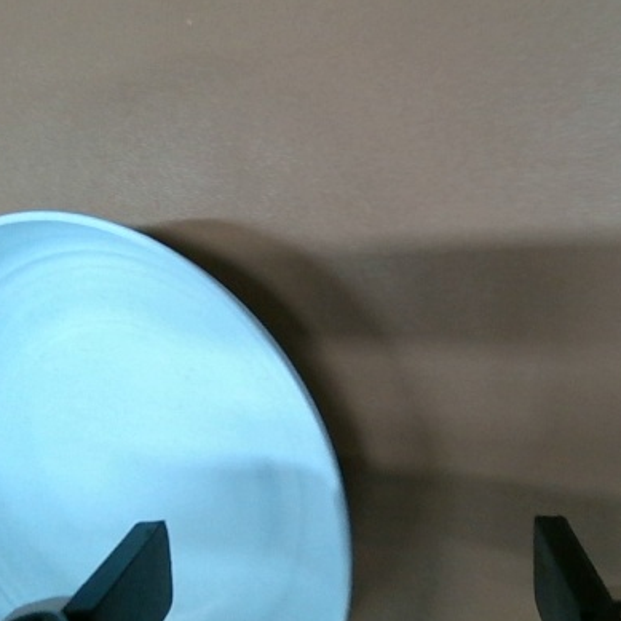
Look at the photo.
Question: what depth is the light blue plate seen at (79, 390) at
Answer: 23 centimeters.

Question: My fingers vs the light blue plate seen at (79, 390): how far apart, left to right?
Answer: Left by 11 centimeters.

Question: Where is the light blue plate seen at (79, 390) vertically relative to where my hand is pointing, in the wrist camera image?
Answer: Up by 2 centimeters.

